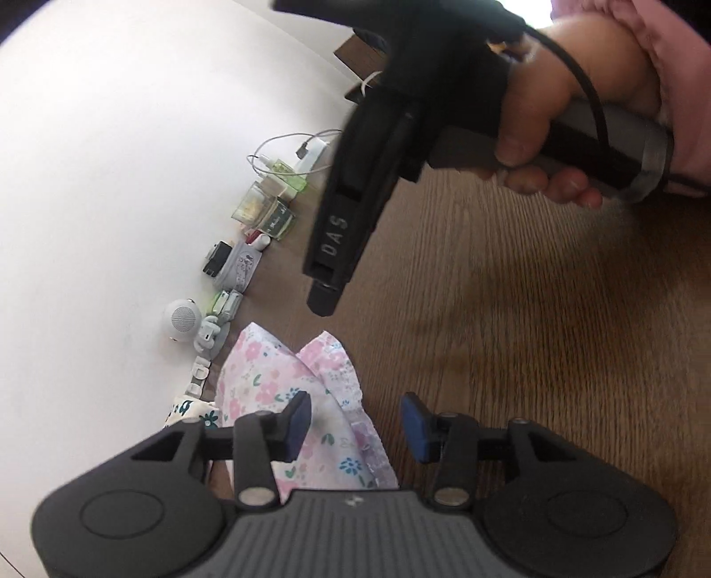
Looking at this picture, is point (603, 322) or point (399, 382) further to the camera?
point (399, 382)

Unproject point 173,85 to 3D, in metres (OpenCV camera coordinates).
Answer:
(-0.524, -0.680, 0.657)

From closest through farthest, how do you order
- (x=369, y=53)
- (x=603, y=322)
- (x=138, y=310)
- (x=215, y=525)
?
(x=215, y=525), (x=603, y=322), (x=138, y=310), (x=369, y=53)

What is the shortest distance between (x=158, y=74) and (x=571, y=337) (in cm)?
111.1

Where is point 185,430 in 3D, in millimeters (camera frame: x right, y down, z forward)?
(-50, 32, 84)

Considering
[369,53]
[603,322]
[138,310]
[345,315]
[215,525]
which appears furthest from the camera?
[369,53]

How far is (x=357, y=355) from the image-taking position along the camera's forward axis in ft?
0.81

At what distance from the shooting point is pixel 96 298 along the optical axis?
0.50m

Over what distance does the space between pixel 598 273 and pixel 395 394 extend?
0.443 feet

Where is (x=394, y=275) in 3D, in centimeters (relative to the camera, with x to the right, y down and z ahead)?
(3.1, -3.6, 25.9)

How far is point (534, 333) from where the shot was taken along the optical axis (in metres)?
0.14

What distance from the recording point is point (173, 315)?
548 millimetres

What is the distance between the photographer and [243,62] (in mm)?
833

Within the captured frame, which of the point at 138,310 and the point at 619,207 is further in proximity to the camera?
the point at 138,310

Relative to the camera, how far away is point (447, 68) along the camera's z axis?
3.21 inches

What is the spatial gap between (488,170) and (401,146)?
65 mm

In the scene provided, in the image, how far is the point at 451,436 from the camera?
0.289ft

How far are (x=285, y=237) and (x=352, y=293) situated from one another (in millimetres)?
349

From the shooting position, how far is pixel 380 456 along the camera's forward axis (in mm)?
176

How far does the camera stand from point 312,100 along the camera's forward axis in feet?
3.32

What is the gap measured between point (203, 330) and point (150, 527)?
60.8 centimetres

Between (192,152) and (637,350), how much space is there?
2.978 ft

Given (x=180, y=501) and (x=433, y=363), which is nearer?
(x=180, y=501)
